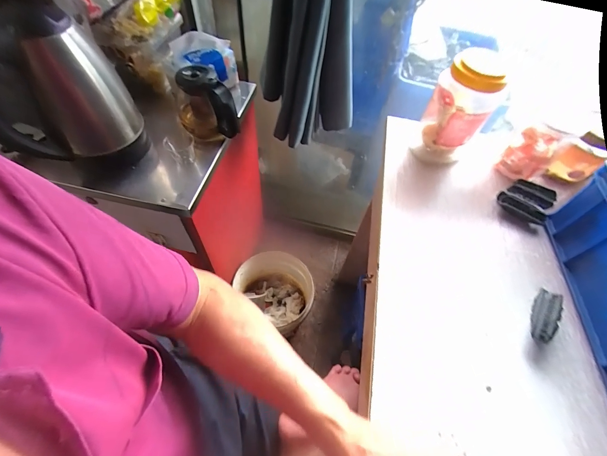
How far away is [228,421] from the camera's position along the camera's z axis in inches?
16.64

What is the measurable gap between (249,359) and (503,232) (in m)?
0.439

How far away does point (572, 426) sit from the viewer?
329 mm

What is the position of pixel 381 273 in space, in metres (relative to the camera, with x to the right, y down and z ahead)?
(0.112, 0.065, 0.416)

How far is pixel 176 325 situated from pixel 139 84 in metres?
0.653

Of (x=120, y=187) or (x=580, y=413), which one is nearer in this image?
(x=580, y=413)

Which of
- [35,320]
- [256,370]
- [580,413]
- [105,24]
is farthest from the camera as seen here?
[105,24]

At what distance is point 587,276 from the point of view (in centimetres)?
39.5

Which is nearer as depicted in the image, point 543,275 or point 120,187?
point 543,275

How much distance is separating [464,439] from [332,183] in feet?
3.818

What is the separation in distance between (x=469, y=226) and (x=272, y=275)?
2.452ft

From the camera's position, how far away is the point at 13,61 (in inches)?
16.44

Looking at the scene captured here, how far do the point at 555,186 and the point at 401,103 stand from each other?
26.60 inches

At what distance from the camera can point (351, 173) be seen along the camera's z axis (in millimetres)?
1299

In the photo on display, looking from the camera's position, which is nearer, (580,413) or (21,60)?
(580,413)

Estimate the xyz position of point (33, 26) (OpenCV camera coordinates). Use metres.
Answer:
(-0.389, -0.290, 0.416)

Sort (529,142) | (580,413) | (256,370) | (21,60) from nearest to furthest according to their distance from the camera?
(256,370), (580,413), (21,60), (529,142)

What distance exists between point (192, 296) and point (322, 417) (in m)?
0.181

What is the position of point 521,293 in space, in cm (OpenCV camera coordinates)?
(30.8, 9.3, 40.9)

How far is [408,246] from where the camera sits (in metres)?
0.449

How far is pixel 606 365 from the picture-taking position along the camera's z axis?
35.1cm

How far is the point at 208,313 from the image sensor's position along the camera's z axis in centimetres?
32.7

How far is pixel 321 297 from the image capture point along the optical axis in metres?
1.178
